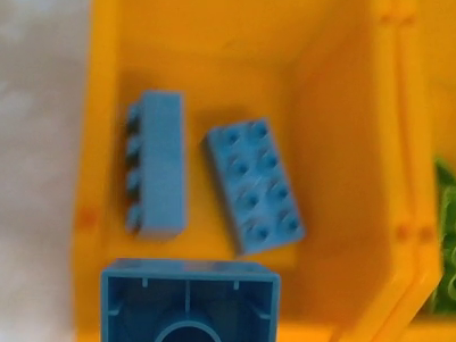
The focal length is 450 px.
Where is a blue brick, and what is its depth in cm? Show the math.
Position in the image: (155, 147)
Edges: (156, 91), (156, 238)
Size in the image = 238 - 91 = 147 px
Actual size: about 6.6 cm
Distance = focal length * actual size / size in the image = 450 * 6.6 / 147 = 20.2 cm
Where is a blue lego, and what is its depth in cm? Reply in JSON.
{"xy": [190, 326], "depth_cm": 8.3}
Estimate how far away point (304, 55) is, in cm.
23.1
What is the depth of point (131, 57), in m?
0.236
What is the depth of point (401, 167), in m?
0.168
